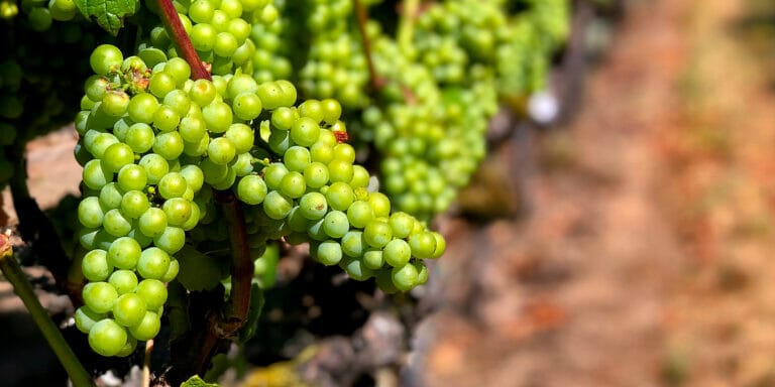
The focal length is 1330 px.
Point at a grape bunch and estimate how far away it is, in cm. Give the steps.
Location: (203, 159)
Edge pixels: (85, 180), (442, 238)
Size in pixels = √((442 - 85)² + (238 - 180)²) = 362 px
Physical size ≈ 16.0 cm
Distance from the camera = focal length × physical size / size in pixels = 1330 × 16.0 / 362 = 58.8 cm
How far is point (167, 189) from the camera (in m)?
0.568
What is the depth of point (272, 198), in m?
0.599
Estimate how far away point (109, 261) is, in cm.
57.0
